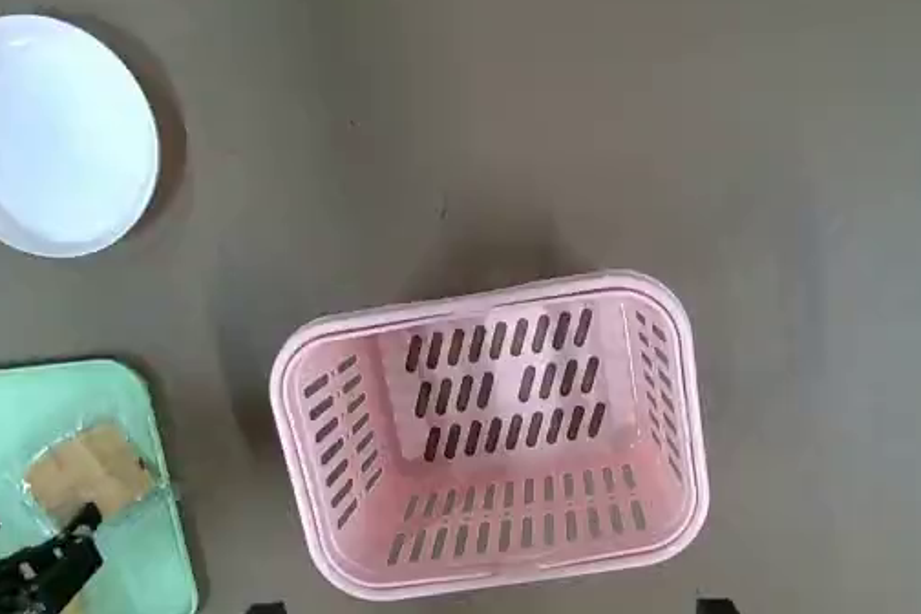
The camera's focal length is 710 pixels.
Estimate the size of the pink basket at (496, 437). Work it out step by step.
Actual size ≈ 27.3 cm
Opposite edges: (290, 472), (696, 407)
Apparent size = √((696 - 290)² + (472 - 407)²) = 411 px
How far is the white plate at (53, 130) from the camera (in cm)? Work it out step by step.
Actual size ≈ 18.4 cm
Opposite edges: (54, 21), (54, 256)
Apparent size = 256 - 21 = 235 px
Depth = focal length · actual size / apparent size = 710 · 18.4 / 235 = 55.6 cm
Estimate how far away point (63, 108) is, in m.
0.57
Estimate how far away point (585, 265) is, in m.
0.59
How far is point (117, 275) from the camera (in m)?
0.60
